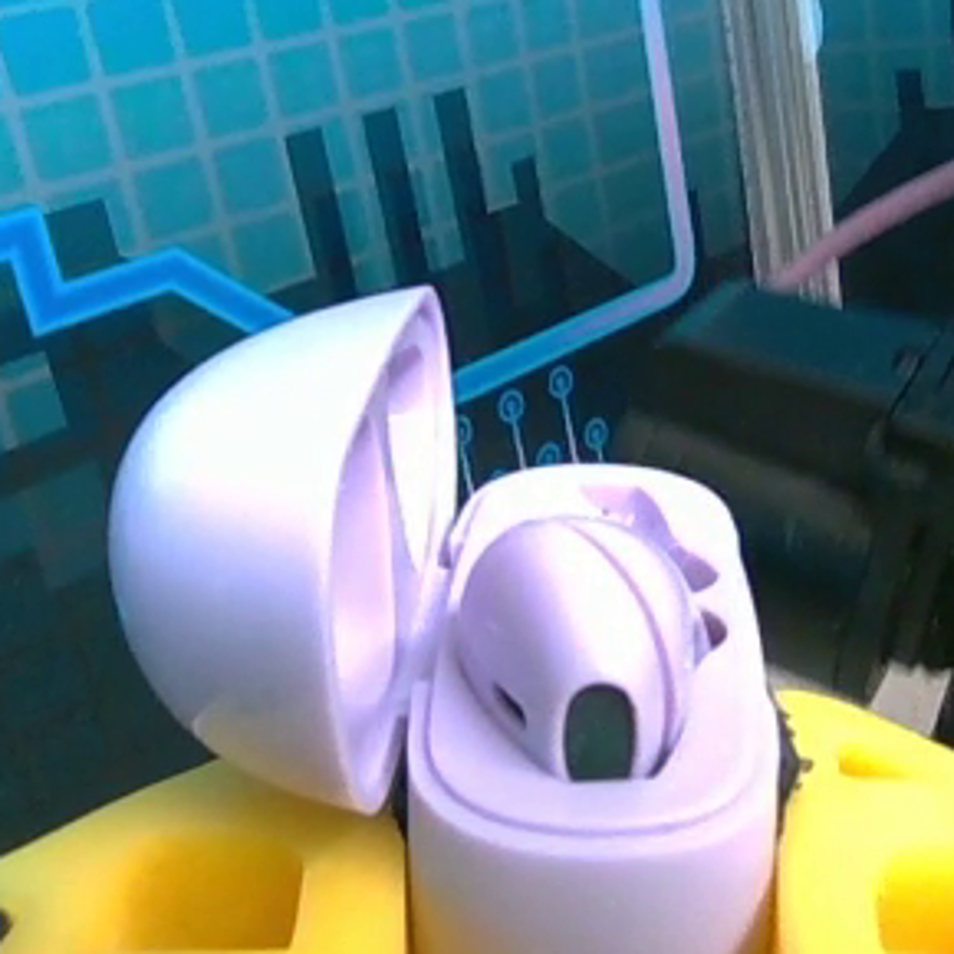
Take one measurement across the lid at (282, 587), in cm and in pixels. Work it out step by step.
Physical size ≈ 2.6 cm
Edge pixels: (282, 327), (282, 787)
Size in the image = 787 - 327 = 460 px
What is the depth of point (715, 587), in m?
0.080
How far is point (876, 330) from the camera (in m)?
0.243
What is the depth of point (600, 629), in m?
0.063
